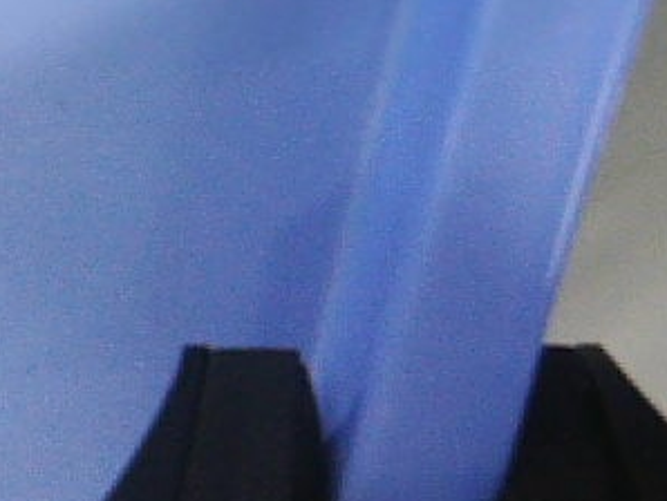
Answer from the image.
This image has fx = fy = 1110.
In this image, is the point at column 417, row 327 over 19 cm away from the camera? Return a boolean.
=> False
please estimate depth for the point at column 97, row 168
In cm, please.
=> 13.8 cm
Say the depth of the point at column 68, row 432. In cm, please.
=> 14.6 cm
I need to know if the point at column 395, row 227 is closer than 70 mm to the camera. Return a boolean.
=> False
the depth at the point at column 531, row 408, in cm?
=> 10.2 cm
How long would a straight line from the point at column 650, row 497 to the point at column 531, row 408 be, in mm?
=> 16 mm
